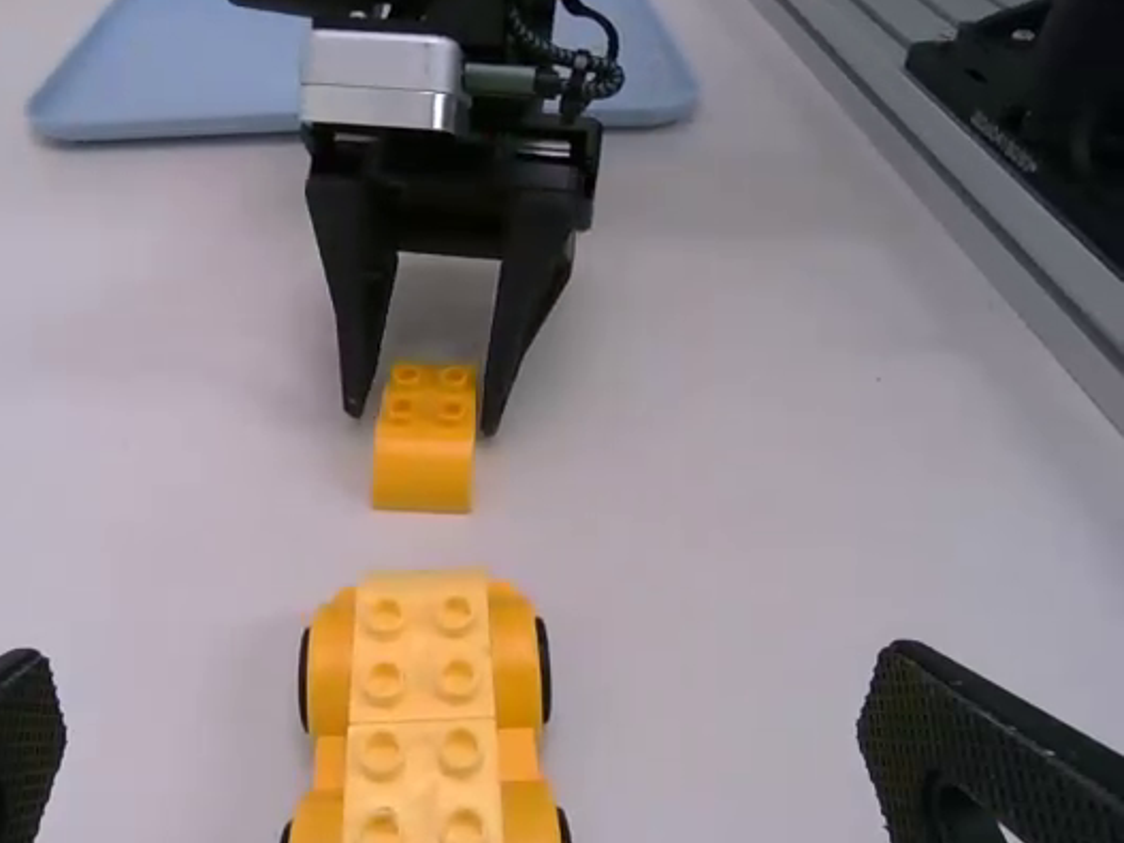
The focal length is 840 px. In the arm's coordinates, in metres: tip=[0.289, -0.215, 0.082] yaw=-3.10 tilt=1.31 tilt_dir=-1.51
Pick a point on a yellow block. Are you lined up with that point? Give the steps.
Yellow block: pixel (425, 430)
Spot straight below the gripper: below the picture
Gap right in the picture: about -0.019 m
Gap up in the picture: about 0.141 m
Picture right, in the arm's axes = (cos(yaw), sin(yaw)) = (cos(-3.10), sin(-3.10)) = (-0.999, -0.042)
Picture up, in the arm's axes = (-sin(yaw), cos(yaw)) = (0.042, -0.999)
Move = gap right * picture right + gap up * picture up = -0.019 * (-0.999, -0.042) + 0.141 * (0.042, -0.999) = (0.025, -0.140) m
Goal = tip + move = (0.289, -0.215) + (0.025, -0.140) = (0.314, -0.355) m
Length of the move = sqrt(0.025^2 + (-0.140)^2) = 0.142 m
Lined up (within 0.02 m)? 0.142 >= 0.02, so no
